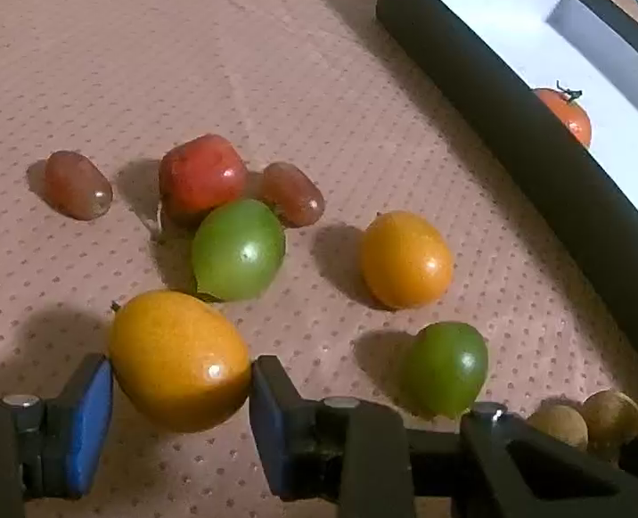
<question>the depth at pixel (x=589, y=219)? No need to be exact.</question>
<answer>Approximately 26 cm.</answer>
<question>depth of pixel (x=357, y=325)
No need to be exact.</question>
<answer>Approximately 22 cm.</answer>
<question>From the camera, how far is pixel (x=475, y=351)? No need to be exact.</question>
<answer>Approximately 20 cm.</answer>
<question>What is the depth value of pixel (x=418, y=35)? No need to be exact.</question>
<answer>Approximately 34 cm.</answer>
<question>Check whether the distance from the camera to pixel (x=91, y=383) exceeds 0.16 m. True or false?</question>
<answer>False.</answer>
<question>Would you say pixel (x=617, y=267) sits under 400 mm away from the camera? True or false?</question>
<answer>True.</answer>
